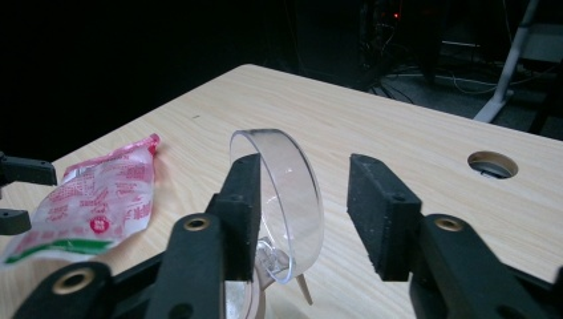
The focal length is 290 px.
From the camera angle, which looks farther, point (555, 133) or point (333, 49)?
point (333, 49)

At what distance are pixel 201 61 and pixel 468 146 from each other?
4.108 ft

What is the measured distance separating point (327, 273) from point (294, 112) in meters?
0.296

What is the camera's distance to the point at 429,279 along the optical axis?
0.068m

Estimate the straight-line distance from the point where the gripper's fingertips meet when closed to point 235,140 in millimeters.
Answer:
54

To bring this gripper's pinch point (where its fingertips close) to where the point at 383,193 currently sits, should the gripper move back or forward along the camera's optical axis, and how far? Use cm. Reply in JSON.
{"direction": "back", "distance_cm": 3.6}

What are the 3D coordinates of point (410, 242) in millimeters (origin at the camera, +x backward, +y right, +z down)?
(-74, 33, 21)

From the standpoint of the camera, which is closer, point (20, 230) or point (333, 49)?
point (20, 230)

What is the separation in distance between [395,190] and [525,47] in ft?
5.379

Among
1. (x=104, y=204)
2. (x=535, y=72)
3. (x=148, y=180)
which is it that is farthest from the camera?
(x=535, y=72)

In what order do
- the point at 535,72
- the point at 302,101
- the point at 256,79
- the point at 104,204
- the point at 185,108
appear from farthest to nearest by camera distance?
the point at 535,72
the point at 256,79
the point at 185,108
the point at 302,101
the point at 104,204

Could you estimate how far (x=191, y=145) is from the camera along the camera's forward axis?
0.463 m

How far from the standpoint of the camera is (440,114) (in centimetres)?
42.8

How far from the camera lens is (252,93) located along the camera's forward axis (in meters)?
0.571

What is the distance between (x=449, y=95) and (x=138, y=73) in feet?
5.026

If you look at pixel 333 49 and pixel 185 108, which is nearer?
pixel 185 108

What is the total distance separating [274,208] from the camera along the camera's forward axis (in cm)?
17.7

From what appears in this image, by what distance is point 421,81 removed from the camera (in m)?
1.696

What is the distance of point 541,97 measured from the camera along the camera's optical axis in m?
1.422

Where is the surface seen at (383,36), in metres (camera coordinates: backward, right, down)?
(-1.802, 0.639, -0.768)

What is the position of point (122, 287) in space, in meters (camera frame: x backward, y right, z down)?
(-0.061, -0.034, 0.028)

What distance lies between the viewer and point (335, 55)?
1514 mm

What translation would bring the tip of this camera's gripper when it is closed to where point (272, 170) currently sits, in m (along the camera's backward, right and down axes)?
(-0.005, -0.012, -0.002)

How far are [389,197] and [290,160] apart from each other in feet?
0.186

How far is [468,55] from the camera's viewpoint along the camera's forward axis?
1.832 m

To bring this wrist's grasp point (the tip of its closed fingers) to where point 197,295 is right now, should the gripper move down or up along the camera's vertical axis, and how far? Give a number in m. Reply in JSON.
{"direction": "down", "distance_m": 0.017}

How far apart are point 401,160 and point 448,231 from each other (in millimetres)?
323
